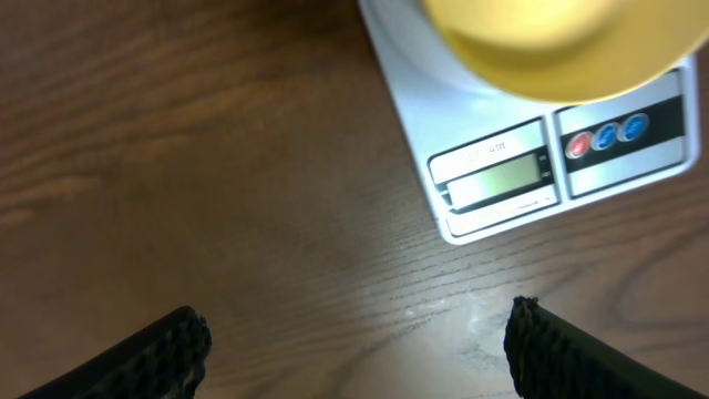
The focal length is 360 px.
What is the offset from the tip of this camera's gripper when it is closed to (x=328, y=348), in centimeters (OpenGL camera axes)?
(-2.0, -7.6, -16.9)

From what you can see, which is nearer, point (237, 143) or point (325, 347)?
point (237, 143)

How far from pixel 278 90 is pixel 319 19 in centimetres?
4.9

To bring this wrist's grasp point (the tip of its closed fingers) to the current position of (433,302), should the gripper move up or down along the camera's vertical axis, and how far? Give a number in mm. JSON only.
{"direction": "down", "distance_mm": 37}

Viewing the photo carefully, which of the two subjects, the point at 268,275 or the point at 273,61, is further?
the point at 268,275

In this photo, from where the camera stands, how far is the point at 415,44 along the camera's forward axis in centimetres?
18.0

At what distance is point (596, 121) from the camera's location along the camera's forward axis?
197 millimetres

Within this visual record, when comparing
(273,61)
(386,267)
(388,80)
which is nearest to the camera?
(388,80)

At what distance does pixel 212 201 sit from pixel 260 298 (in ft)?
0.25

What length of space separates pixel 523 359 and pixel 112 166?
0.27 meters

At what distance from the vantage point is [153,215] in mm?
249

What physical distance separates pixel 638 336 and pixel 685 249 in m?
0.07

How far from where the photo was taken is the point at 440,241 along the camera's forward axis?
240mm

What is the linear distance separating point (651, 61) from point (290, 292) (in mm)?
233

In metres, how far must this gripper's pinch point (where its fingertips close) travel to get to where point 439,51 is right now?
0.14

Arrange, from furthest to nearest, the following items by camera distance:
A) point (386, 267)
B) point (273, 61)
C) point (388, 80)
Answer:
point (386, 267) > point (273, 61) > point (388, 80)

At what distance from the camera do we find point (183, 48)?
22.2cm

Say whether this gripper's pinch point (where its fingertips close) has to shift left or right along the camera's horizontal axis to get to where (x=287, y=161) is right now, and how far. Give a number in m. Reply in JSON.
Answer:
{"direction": "left", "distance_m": 0.044}

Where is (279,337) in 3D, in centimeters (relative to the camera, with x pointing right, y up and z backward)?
(-5.7, -10.1, -26.5)

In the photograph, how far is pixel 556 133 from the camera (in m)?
0.20

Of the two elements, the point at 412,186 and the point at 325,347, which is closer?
the point at 412,186

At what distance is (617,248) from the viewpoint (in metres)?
0.23

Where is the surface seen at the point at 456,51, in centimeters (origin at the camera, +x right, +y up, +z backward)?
(4.0, 5.9, -14.3)

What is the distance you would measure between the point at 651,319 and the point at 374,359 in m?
0.19

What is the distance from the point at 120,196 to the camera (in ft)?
0.81

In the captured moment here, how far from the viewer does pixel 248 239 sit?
0.25 m

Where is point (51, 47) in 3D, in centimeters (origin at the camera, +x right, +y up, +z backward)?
(-19.5, 9.7, -22.6)
